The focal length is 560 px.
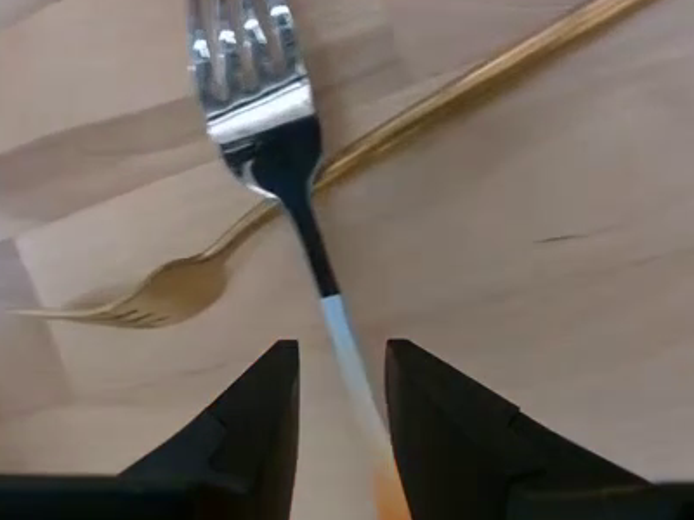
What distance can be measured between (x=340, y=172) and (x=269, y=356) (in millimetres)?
48

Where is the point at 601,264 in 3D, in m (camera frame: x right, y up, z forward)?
(0.052, -0.001, 0.121)

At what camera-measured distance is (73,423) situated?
0.15 meters

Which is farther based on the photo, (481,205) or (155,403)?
(155,403)

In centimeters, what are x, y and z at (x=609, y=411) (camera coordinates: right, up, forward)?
(5.6, -3.3, 12.6)

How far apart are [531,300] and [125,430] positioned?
0.355ft

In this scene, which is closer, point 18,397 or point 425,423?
point 425,423

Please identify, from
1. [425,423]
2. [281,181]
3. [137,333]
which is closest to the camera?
[425,423]

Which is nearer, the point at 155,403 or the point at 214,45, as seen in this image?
the point at 214,45

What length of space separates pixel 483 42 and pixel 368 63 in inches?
0.91

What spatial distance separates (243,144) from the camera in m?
0.12

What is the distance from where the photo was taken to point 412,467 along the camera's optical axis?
0.09 meters

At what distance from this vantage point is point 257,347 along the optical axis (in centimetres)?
13.6

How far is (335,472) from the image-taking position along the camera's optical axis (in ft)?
0.46

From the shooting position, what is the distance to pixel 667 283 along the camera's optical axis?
0.393 ft

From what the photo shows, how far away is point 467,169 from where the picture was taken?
121mm

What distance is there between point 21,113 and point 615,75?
0.14 meters

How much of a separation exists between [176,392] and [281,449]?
0.08 m

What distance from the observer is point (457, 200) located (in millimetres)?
123

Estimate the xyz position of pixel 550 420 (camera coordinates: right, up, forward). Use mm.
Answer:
(45, -35, 129)

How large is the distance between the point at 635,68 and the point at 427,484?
3.44 inches

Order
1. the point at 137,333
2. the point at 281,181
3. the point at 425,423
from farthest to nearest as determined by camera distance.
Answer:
1. the point at 137,333
2. the point at 281,181
3. the point at 425,423

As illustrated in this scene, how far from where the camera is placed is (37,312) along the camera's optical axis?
144 millimetres
